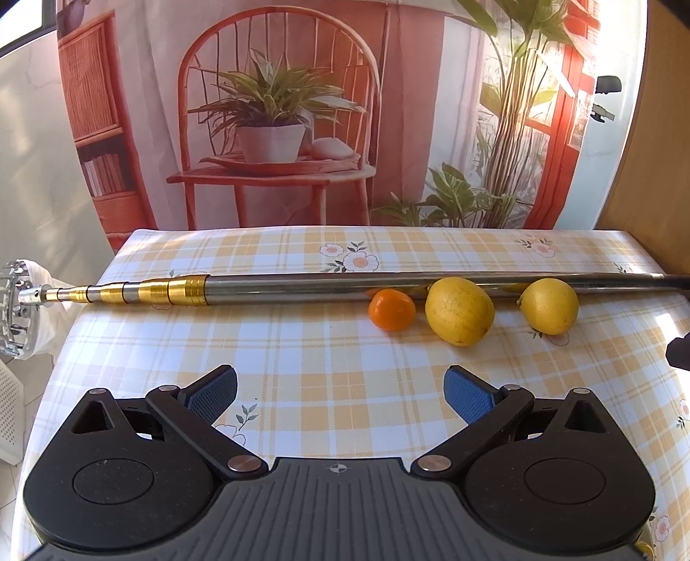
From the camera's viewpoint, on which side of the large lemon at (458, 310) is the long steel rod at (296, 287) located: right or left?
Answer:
Left
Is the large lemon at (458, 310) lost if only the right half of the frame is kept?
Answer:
No
